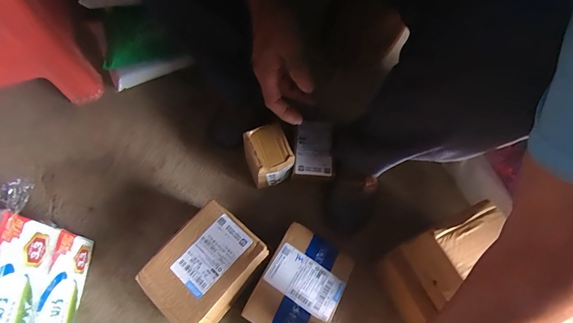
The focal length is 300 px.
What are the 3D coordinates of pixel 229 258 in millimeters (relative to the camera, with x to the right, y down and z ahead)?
(-100, 168, 518)

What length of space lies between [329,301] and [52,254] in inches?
18.14

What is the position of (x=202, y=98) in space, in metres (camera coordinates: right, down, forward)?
(-0.203, -0.150, 0.719)

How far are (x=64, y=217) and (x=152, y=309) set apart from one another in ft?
0.861

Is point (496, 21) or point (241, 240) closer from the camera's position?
point (496, 21)

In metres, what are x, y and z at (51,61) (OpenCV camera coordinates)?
(-0.518, -0.220, 0.646)

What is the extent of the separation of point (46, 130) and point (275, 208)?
0.559 metres

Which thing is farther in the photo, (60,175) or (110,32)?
(110,32)

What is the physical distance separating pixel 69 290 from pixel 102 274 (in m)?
0.059

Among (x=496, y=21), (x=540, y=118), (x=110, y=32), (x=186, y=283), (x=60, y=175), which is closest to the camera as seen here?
(x=540, y=118)

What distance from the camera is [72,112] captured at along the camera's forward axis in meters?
0.724

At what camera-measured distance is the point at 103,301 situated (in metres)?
0.543

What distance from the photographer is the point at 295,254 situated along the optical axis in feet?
1.777

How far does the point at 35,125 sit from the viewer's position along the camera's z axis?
649mm

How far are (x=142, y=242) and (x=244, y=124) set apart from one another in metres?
0.336

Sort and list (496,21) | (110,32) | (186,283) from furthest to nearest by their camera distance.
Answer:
1. (110,32)
2. (186,283)
3. (496,21)

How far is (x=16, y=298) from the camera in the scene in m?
0.404

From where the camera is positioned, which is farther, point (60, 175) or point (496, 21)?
point (60, 175)

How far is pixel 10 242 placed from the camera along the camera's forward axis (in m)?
0.392

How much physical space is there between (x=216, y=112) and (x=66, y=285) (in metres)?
0.445

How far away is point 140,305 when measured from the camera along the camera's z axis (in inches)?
21.45

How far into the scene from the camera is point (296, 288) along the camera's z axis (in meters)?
0.517

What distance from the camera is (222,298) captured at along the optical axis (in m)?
0.489
